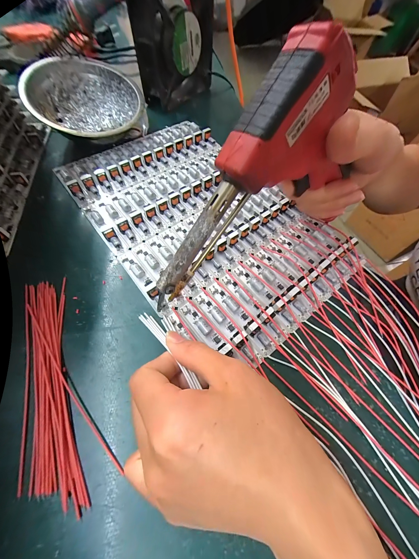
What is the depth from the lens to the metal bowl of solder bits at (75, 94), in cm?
27.8
